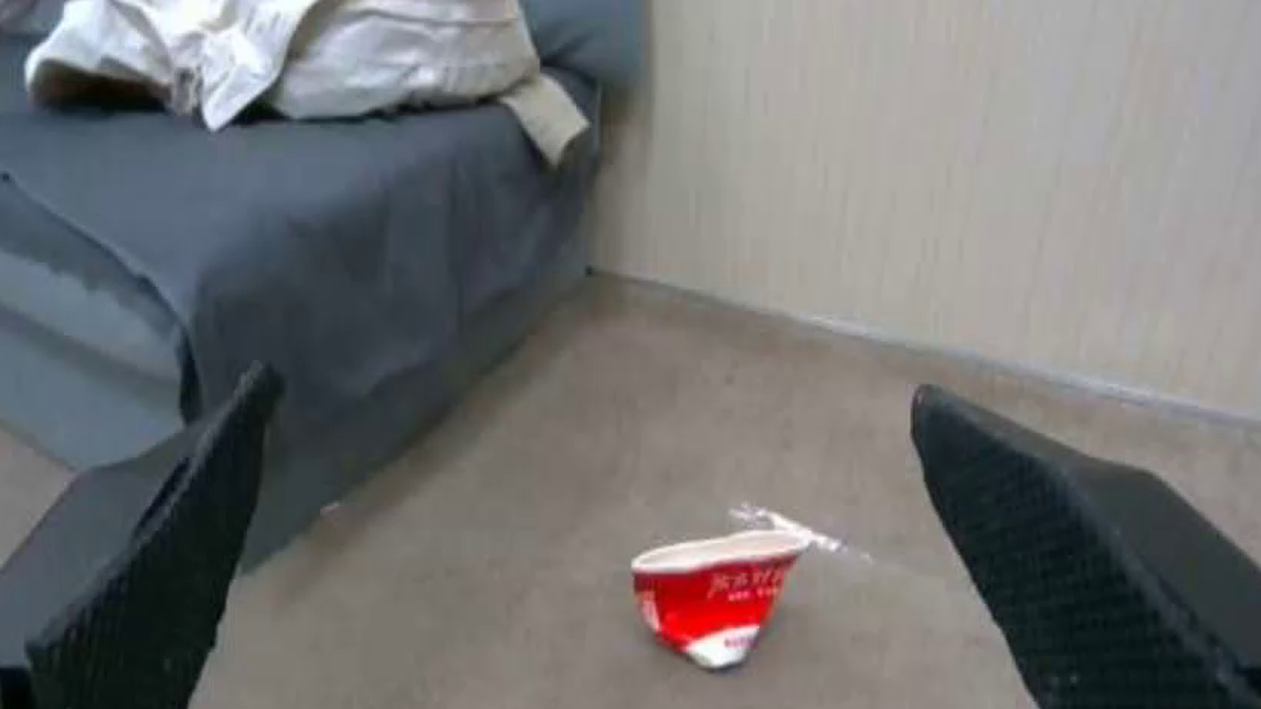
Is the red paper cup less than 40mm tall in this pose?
no

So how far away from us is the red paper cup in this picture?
651mm

